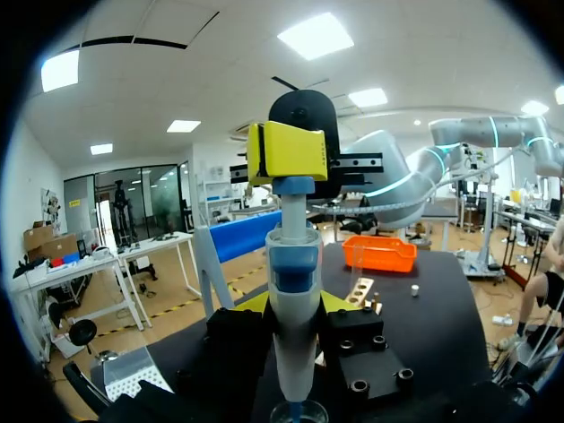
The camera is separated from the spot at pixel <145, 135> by 314.3 cm.
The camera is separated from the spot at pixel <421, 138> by 388.8 cm.
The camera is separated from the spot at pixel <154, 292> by 190.5 cm.
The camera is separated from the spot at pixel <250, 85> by 228.3 cm.
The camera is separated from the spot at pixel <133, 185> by 421.2 cm.
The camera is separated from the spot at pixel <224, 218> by 446.9 cm.
